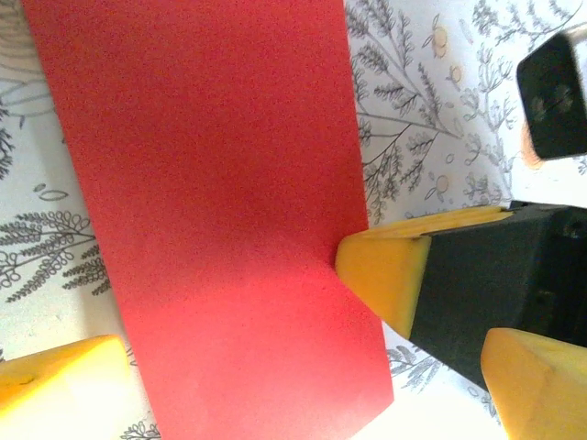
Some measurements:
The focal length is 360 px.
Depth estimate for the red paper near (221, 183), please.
0.117 m.
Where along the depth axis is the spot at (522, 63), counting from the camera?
0.137 m.
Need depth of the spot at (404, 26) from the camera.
0.155 m.
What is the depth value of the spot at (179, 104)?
0.108 m.
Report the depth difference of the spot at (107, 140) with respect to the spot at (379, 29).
-0.049 m.
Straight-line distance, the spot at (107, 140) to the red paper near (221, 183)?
0.035 m.
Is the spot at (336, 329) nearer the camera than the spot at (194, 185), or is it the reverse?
The spot at (194, 185).
